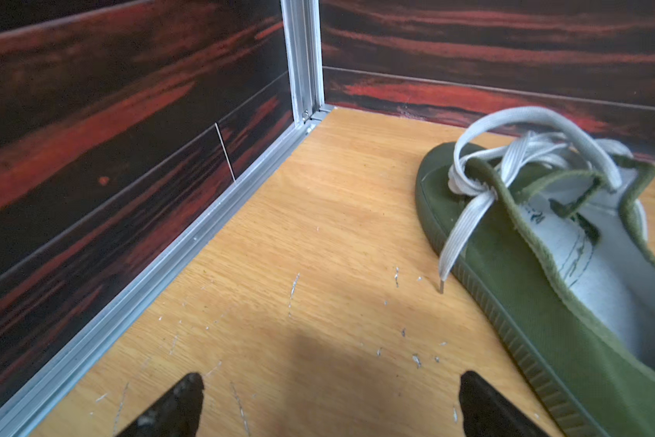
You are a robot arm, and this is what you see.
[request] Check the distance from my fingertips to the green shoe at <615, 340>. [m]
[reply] 0.151 meters
